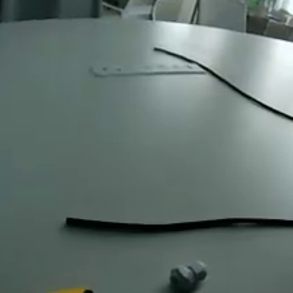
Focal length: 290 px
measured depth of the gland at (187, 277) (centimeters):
22
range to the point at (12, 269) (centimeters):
23
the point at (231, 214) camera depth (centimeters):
32
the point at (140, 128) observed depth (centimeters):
45
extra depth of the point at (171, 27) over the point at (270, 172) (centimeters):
74
